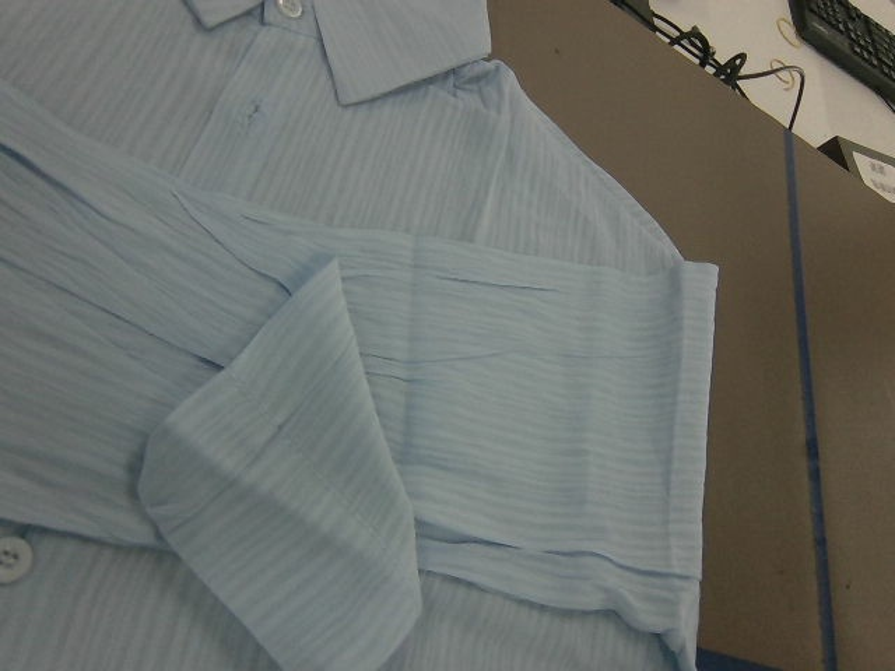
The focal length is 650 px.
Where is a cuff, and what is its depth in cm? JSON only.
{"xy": [271, 488], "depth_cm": 22.3}
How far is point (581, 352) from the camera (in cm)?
32.1
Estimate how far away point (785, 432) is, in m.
0.38
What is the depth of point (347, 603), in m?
0.23
